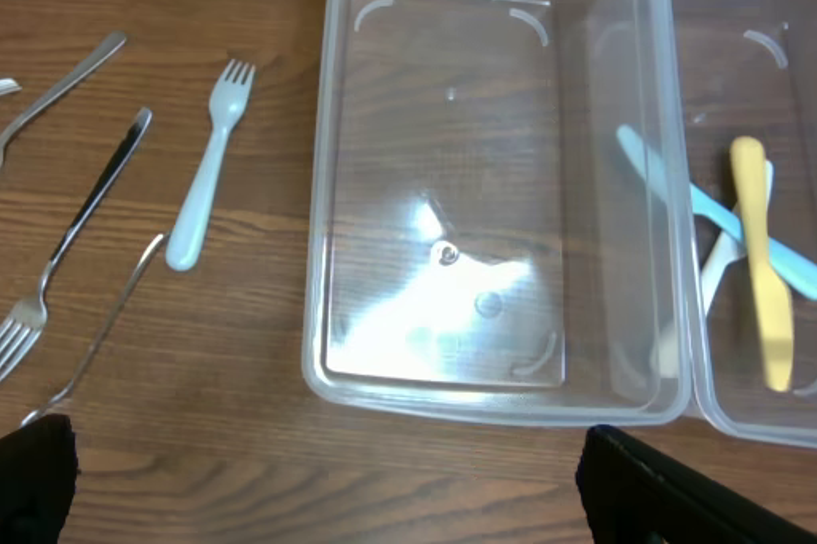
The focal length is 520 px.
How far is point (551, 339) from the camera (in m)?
0.344
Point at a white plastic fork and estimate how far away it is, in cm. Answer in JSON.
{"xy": [227, 104], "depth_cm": 36.6}
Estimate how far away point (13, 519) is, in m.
0.080
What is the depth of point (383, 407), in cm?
23.9
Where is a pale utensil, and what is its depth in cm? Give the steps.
Position in the image: (773, 305)
Edges: (746, 138), (786, 390)
Span in the image = sqrt((786 - 746)^2 + (390 - 138)^2) = 255 px
True span ≈ 17.5 cm
Depth = focal length * true span / span in the image = 520 * 17.5 / 255 = 35.7 cm
